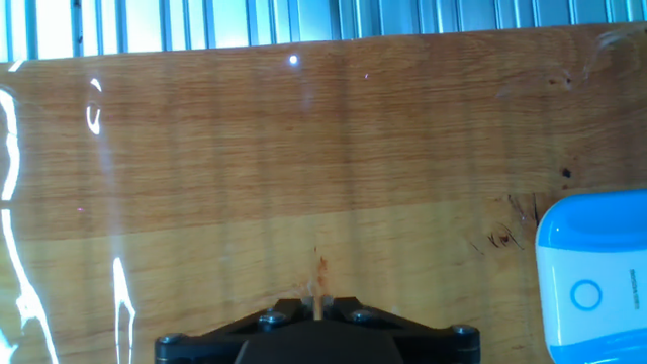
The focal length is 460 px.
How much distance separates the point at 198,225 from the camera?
41.8cm

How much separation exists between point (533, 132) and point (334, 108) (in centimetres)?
19.7

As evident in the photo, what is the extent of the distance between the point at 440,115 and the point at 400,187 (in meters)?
0.08

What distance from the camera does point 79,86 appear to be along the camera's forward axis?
417 mm

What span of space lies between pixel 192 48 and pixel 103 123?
0.349ft

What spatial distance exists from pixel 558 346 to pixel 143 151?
1.350 feet

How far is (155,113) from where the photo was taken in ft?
1.38

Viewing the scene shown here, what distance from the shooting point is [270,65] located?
433 millimetres

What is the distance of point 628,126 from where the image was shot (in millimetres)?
458

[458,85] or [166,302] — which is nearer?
[166,302]

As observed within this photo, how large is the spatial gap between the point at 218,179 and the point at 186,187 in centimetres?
3.0

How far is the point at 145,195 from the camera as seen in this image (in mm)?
416

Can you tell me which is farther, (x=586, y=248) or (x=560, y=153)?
(x=560, y=153)

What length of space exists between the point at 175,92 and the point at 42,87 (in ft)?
0.38

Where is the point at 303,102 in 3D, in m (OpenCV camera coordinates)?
(-0.022, -0.071, 0.433)

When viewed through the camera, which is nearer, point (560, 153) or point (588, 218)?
point (588, 218)

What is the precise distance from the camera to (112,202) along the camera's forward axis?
41.3 centimetres

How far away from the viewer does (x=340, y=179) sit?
0.43m

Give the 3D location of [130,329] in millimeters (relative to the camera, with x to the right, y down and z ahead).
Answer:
(-173, 134, 407)

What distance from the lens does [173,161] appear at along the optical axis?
420mm

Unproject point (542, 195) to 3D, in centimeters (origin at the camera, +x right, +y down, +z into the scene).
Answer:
(21.0, 1.7, 44.7)
